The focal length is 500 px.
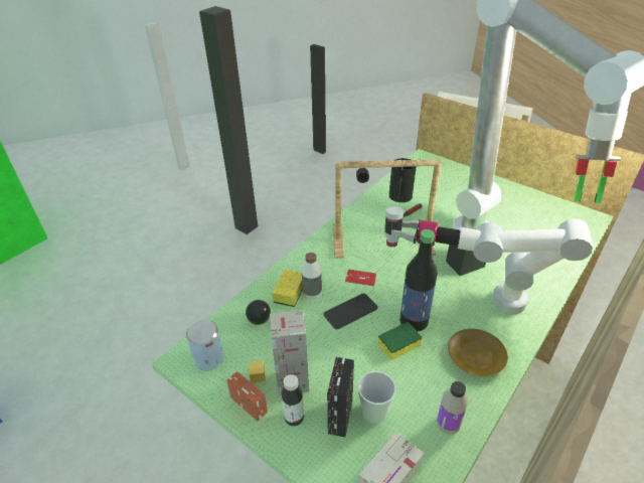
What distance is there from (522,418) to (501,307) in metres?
0.895

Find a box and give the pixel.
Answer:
(290, 347)

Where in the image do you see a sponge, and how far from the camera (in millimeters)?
(399, 340), 1240 millimeters

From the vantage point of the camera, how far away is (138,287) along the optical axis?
2578 mm

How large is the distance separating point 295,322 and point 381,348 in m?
0.308

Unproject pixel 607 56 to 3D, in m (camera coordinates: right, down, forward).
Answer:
(0.613, -0.397, 1.073)

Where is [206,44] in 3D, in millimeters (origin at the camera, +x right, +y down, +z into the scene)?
(-514, -877, 2229)

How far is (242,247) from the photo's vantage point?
280.5cm

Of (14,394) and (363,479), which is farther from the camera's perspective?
(14,394)

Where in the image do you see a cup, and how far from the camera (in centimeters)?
[377,392], 113.2 centimeters

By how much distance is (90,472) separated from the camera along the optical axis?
1.851 m

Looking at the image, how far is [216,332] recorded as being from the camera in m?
1.176

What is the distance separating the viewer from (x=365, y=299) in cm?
138.2

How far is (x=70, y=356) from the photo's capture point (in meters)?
2.252

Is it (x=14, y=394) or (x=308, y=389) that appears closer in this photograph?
(x=308, y=389)

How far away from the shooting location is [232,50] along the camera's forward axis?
2257mm

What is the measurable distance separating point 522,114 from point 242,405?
1.772m

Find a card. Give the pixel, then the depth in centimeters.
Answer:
(360,277), 145.9 centimeters

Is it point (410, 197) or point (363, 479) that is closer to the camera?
point (363, 479)

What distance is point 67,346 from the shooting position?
2.295 metres

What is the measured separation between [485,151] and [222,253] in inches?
68.45
